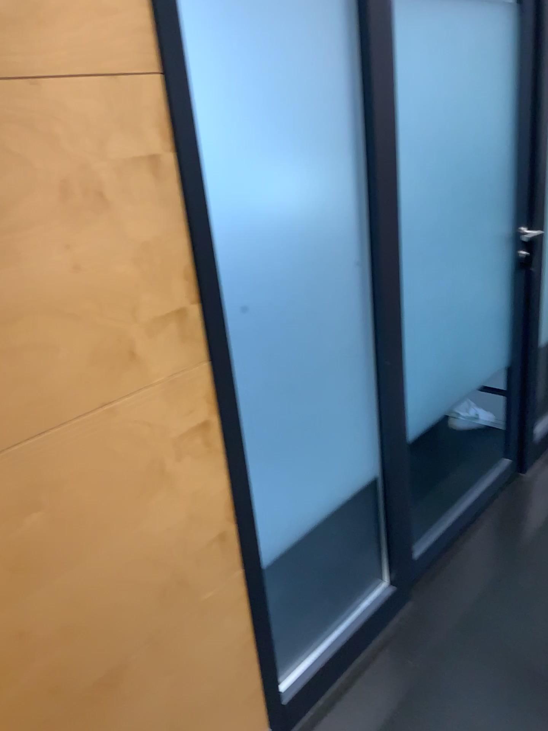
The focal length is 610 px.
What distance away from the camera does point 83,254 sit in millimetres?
937

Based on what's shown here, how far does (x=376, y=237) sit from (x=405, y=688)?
123cm

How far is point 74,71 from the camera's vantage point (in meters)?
0.88

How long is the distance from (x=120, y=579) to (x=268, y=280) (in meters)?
0.65

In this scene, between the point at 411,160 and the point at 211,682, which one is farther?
the point at 411,160

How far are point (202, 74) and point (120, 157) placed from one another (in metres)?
0.21

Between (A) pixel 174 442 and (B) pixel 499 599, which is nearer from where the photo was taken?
(A) pixel 174 442

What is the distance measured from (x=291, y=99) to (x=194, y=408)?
650 mm

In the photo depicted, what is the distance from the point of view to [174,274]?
1072 mm

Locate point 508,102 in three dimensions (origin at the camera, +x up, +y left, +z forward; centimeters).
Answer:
(83, -77, 198)

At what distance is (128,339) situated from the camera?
102 centimetres

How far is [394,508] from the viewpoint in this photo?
1.80m

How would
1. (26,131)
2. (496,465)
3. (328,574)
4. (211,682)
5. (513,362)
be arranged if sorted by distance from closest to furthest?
(26,131) < (211,682) < (328,574) < (513,362) < (496,465)

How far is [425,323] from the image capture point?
5.92 ft

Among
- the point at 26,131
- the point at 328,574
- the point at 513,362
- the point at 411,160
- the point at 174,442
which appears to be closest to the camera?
the point at 26,131

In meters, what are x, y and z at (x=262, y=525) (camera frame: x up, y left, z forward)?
(-0.39, 0.02, 1.40)

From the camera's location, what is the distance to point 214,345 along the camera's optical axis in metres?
1.15

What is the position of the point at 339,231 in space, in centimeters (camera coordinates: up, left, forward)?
(30, -16, 142)

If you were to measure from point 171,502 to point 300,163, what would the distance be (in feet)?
2.43

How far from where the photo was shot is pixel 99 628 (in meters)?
1.08

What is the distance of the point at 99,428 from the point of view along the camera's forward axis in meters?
1.01

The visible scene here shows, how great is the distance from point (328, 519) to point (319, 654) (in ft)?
1.92
